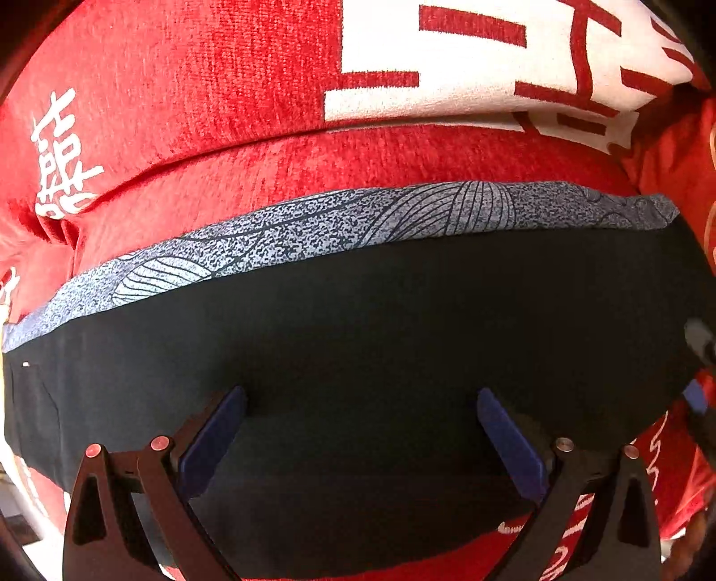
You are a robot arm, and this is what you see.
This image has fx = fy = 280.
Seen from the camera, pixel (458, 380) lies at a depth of 10.6 cm.
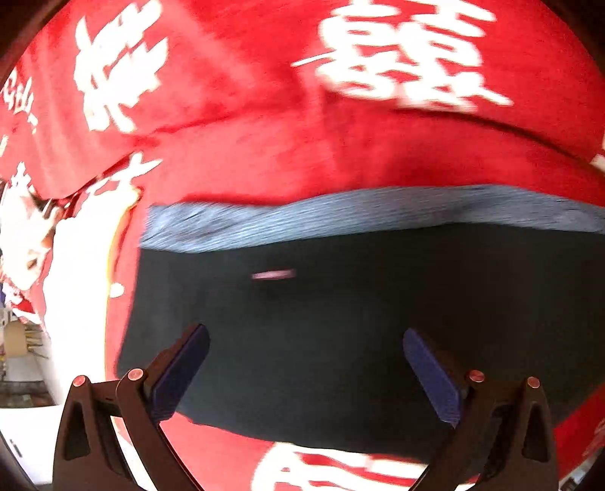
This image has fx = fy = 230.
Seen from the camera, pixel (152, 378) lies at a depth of 6.1 cm.
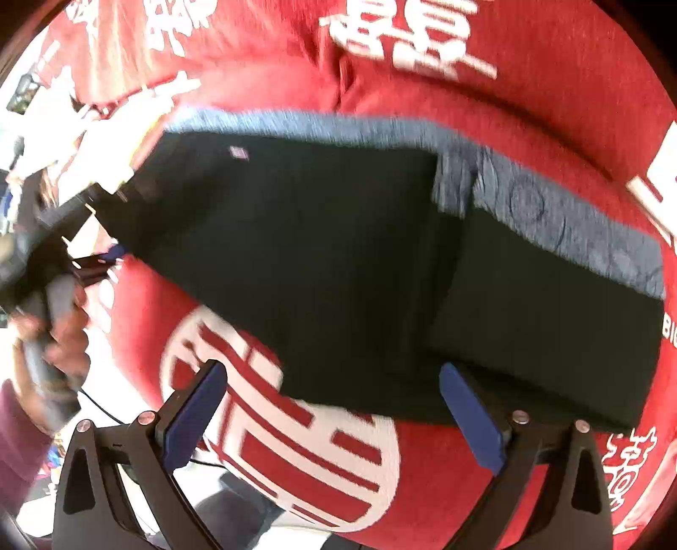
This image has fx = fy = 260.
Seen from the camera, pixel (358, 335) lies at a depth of 16.0 cm.
